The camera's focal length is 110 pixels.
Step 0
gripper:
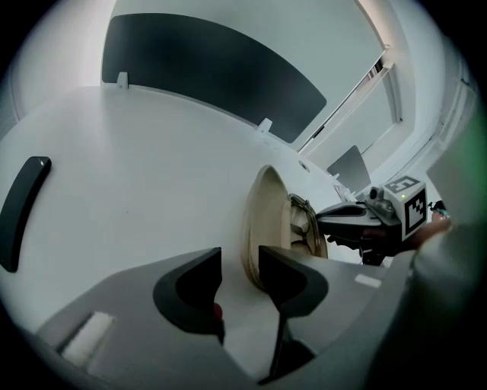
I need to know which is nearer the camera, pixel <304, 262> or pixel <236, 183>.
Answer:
pixel <304, 262>
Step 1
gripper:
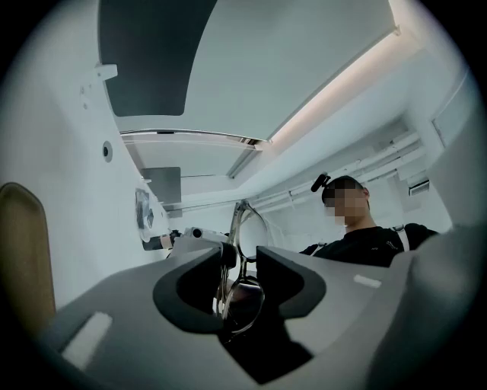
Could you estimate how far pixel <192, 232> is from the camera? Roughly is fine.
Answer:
around 20cm
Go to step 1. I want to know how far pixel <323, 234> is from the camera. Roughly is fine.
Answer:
around 208cm
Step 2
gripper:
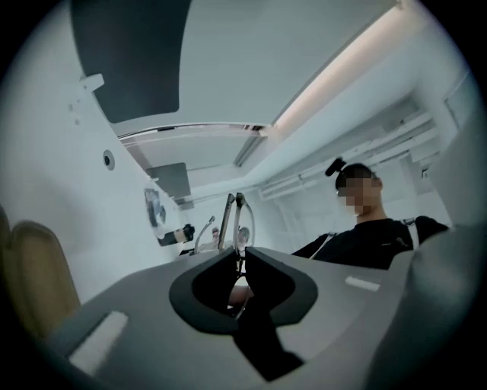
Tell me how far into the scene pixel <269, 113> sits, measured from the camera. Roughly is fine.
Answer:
around 73cm
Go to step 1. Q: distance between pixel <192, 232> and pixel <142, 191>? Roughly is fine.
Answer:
around 62cm
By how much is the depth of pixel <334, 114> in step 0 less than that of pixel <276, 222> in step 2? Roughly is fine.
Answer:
277cm
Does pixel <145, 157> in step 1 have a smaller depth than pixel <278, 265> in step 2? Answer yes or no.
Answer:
no
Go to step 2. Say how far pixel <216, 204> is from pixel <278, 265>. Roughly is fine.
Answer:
around 285cm
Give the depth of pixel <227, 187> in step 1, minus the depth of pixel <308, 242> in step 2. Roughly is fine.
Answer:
-108cm
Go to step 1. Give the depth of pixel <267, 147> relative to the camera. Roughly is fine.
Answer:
around 105cm
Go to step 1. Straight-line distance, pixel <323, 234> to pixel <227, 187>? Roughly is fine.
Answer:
around 226cm
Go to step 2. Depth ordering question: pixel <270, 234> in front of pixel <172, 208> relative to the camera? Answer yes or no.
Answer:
no
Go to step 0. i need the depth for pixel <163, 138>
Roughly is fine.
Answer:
around 17cm
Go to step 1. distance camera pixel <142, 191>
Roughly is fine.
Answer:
around 57cm
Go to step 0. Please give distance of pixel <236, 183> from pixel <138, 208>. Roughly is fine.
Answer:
around 15cm
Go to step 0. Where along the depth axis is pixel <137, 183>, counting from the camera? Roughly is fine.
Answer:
around 11cm
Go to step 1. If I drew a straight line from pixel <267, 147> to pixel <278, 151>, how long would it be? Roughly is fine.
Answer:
around 15cm
